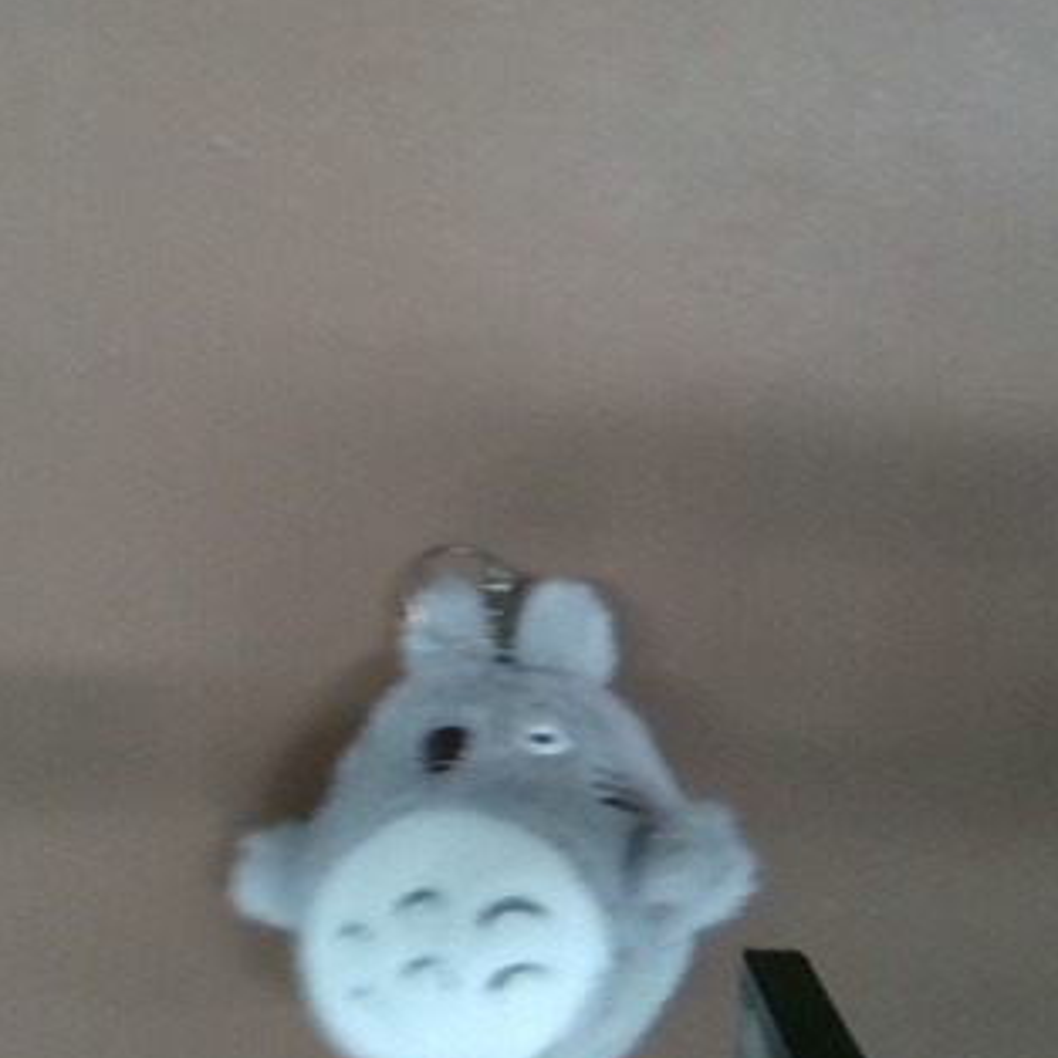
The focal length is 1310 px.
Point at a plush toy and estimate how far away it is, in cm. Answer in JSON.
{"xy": [501, 883], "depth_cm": 24.0}
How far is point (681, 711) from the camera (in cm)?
31.0
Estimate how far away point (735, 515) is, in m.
0.302
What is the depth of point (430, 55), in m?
0.272
